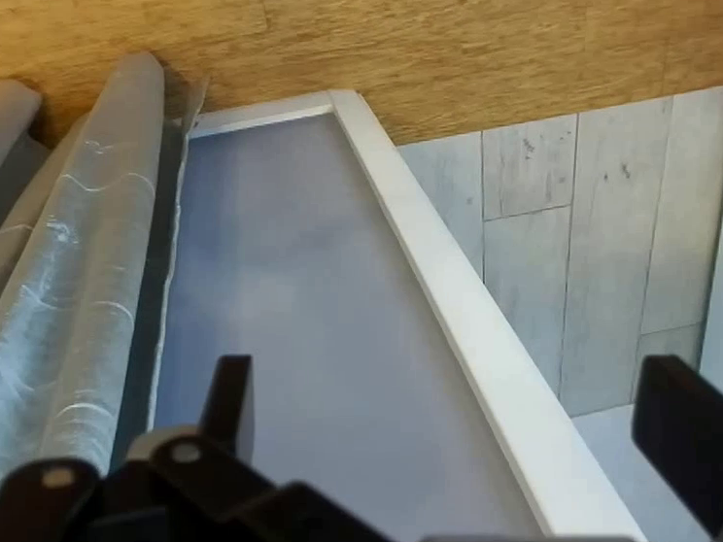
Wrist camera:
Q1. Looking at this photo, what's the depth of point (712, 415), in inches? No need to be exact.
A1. 5 inches

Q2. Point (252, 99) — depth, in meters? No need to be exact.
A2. 1.33 meters

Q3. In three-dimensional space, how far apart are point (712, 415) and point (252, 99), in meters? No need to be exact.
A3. 1.27 meters

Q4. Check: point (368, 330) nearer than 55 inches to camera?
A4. yep

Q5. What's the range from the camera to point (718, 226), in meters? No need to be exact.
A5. 1.64 meters

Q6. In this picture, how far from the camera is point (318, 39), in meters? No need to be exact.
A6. 1.30 meters

